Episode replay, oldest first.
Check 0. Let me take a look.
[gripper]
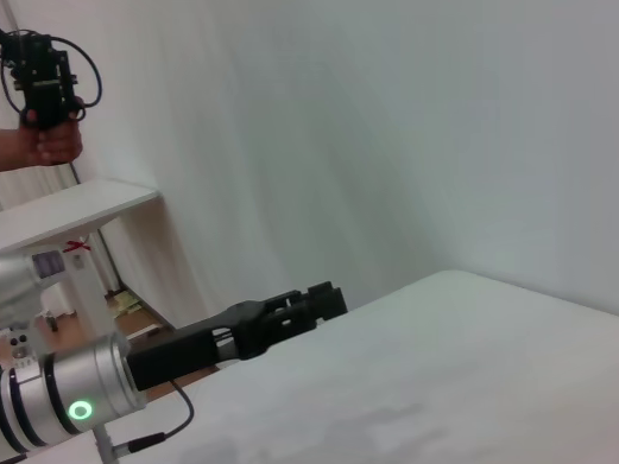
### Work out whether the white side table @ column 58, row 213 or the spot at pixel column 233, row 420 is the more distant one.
the white side table @ column 58, row 213

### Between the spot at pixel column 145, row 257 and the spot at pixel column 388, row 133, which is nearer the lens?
the spot at pixel column 388, row 133

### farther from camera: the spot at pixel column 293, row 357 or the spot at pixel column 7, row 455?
the spot at pixel column 293, row 357

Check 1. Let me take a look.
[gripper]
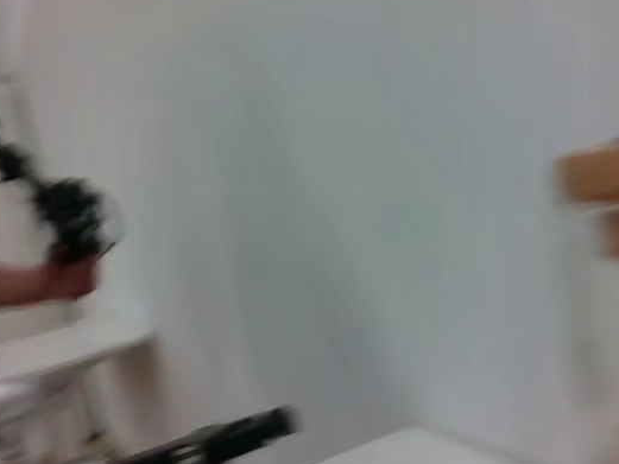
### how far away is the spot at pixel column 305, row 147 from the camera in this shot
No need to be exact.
1036 mm

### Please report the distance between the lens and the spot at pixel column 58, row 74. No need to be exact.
2268 mm

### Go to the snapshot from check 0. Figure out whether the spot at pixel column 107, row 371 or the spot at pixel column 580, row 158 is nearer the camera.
the spot at pixel column 107, row 371

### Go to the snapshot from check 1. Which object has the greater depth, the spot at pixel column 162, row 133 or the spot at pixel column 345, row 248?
the spot at pixel column 162, row 133

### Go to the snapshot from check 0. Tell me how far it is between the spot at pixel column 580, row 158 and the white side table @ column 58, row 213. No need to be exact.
1833 mm

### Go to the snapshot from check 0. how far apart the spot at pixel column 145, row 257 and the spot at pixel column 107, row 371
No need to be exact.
2142 mm

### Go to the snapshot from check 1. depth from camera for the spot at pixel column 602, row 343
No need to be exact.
647 mm

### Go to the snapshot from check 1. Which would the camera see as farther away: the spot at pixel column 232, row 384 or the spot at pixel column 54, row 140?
the spot at pixel column 54, row 140

